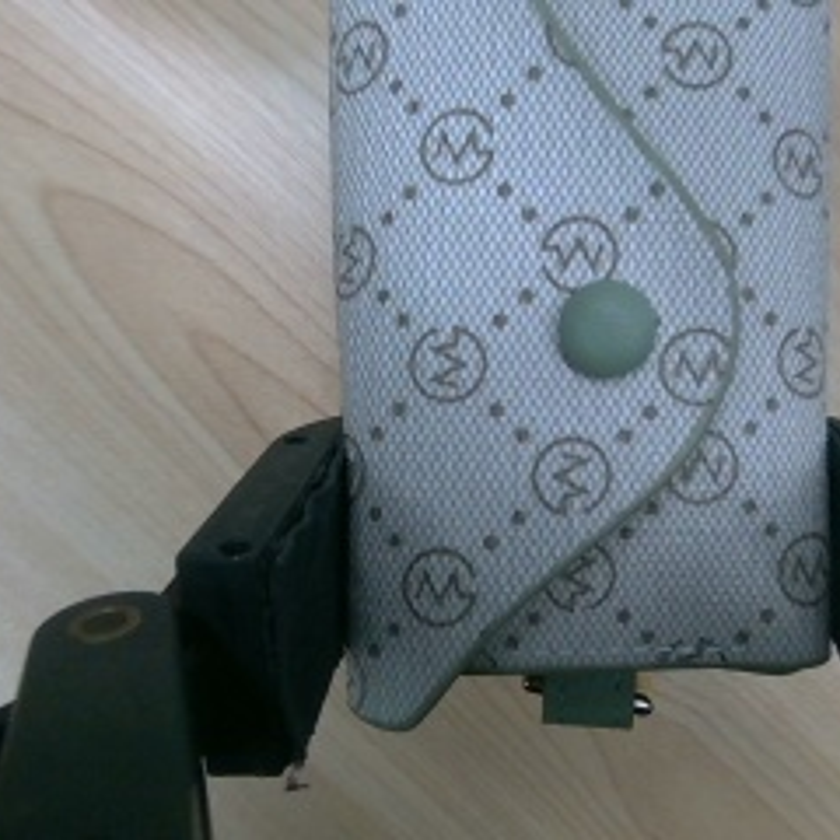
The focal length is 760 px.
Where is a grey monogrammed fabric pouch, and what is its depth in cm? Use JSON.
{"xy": [579, 141], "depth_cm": 7.6}
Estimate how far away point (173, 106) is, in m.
0.150
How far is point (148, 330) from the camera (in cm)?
14.9
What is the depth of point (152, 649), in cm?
6.1
